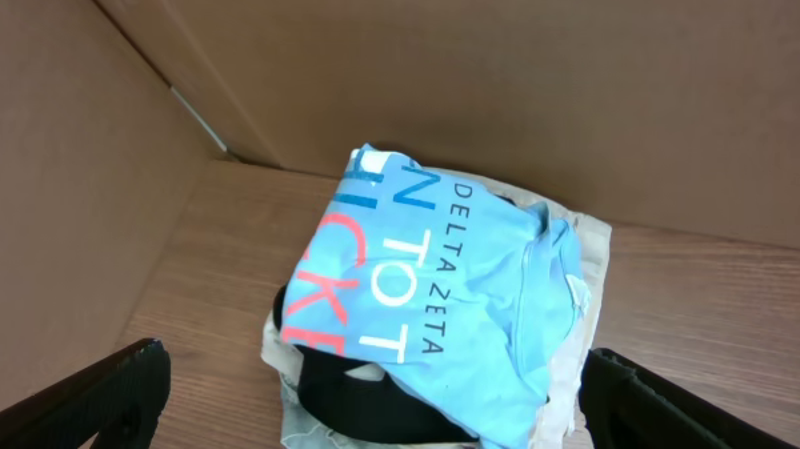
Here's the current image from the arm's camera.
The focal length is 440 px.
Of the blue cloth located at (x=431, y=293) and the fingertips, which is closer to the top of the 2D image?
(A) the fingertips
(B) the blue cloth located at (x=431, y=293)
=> B
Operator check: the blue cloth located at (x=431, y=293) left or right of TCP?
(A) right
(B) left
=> A
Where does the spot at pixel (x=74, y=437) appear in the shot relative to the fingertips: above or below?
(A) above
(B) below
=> B
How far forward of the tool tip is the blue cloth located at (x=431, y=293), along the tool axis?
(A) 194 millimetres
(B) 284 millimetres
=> A
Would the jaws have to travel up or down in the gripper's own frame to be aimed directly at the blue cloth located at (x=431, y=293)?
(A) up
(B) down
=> B
